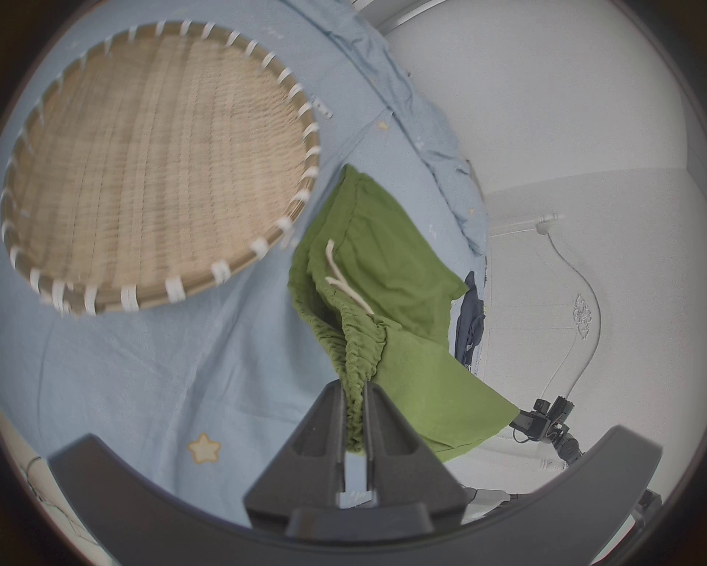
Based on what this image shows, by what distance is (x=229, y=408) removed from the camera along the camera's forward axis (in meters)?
0.148

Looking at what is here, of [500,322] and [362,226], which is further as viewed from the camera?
[500,322]

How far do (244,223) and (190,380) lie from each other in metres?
0.151

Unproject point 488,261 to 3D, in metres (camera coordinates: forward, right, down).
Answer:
(1.097, 0.891, -0.143)

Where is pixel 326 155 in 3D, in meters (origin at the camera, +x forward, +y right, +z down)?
(0.250, -0.040, -0.190)

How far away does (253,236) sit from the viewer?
157mm

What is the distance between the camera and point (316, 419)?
6.2cm

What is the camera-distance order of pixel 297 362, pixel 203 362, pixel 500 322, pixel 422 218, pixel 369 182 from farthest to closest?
pixel 500 322 → pixel 422 218 → pixel 369 182 → pixel 297 362 → pixel 203 362

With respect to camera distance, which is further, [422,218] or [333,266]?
[422,218]

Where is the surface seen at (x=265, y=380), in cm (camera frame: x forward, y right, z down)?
(17.8, -9.3, 10.2)

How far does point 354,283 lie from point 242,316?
0.135 metres

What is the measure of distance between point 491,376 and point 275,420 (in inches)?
40.46

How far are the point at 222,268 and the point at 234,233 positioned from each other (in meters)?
0.073

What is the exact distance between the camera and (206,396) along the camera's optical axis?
134 millimetres

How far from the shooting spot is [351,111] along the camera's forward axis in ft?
0.976

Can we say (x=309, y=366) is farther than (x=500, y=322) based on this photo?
No

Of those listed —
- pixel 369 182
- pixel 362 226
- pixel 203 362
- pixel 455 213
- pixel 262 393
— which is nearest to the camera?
pixel 203 362

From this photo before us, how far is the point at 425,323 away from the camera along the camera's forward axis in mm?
338

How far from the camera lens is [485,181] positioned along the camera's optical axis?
134.2cm

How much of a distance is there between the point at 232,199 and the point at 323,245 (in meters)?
0.107

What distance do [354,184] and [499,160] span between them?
1.687 m

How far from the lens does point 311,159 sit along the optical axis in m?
0.148

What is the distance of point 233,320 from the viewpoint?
0.160 metres
